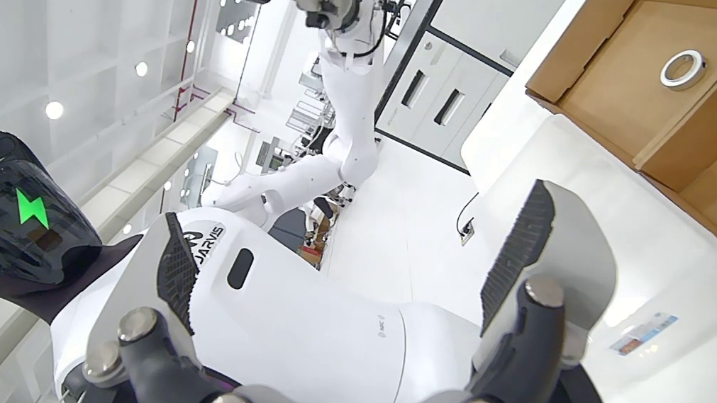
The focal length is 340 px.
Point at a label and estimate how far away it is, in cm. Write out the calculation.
Pixel: (642, 333)
Endpoints: (616, 350), (669, 315)
Size in pixels = √((669 - 616)² + (350 - 315)²) = 64 px
Actual size ≈ 6.6 cm
Distance from the camera = focal length × actual size / size in pixels = 340 × 6.6 / 64 = 35.1 cm
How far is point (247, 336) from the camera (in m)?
0.402
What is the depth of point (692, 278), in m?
0.311
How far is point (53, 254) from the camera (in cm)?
44.1
